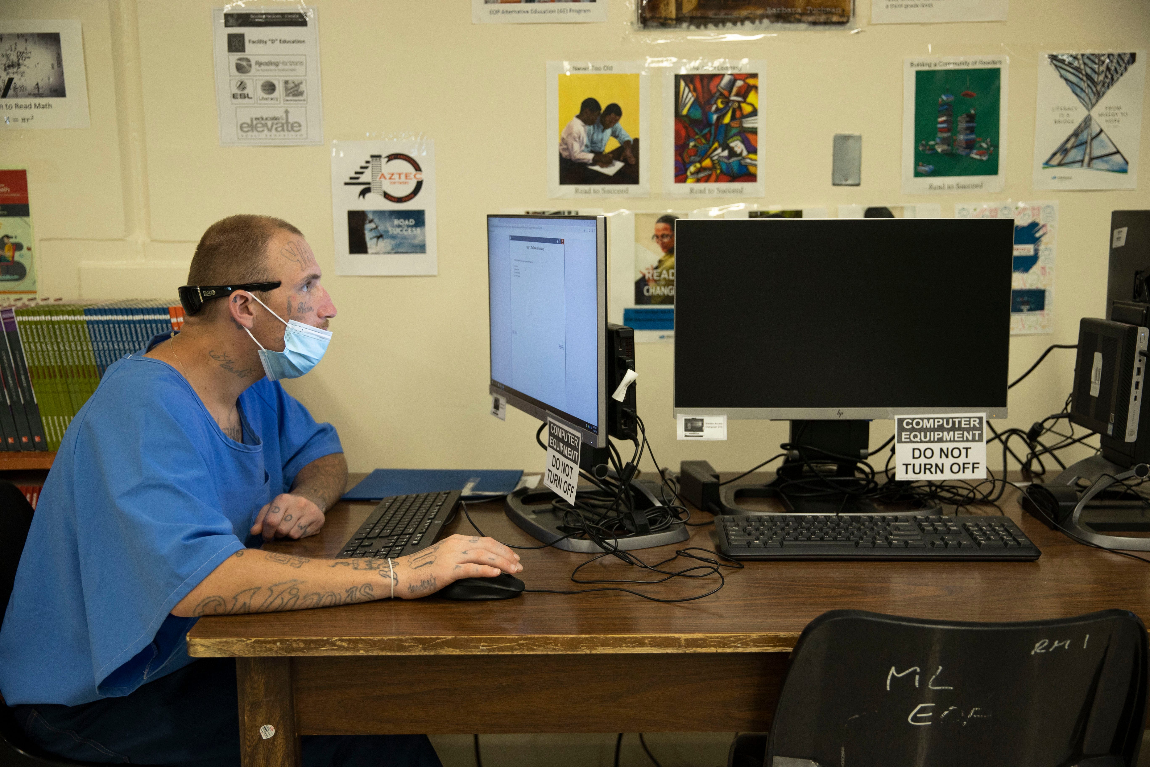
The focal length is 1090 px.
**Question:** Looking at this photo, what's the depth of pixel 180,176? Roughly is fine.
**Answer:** 2.1 m, roughly.

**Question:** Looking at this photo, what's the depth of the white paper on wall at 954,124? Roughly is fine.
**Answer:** 2.1 m, roughly.

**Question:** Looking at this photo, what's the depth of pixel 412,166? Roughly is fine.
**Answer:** 2.1 m, roughly.

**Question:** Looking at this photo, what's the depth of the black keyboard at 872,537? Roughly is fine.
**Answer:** 1.6 m, roughly.

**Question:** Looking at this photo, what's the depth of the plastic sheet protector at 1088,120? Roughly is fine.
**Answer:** 2.1 m, roughly.

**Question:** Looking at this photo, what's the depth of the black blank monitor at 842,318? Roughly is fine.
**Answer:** 1.8 m, roughly.

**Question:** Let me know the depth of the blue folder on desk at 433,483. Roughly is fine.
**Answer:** Its depth is about 2.0 m.

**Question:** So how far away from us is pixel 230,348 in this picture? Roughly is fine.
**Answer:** Close to 1.7 m.

